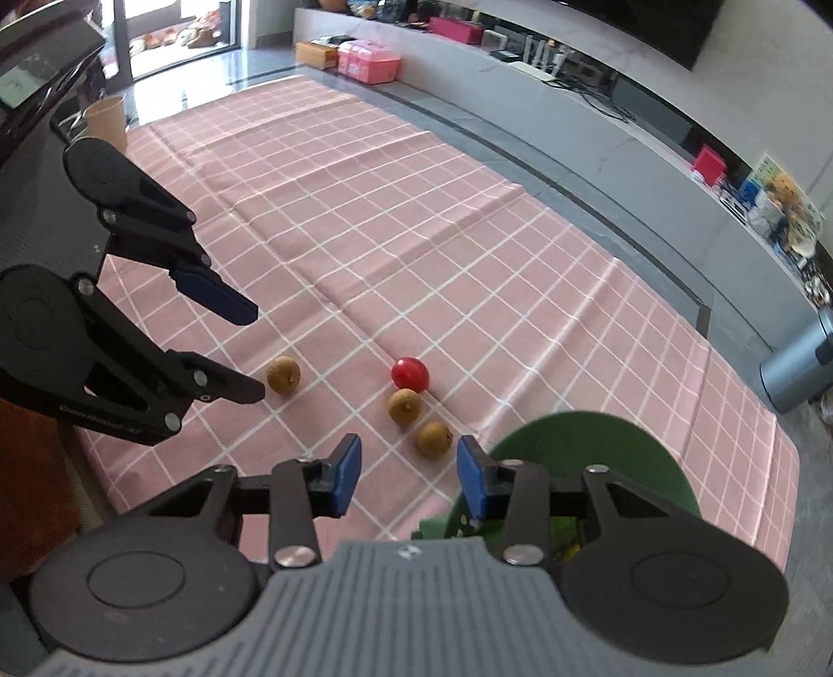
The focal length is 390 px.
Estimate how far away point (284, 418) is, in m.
0.273
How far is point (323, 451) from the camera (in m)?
0.265
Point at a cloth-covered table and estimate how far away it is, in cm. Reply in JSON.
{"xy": [468, 234], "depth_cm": 42.1}
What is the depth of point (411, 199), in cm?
44.0
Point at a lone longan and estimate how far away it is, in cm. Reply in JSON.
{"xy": [283, 373], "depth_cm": 26.7}
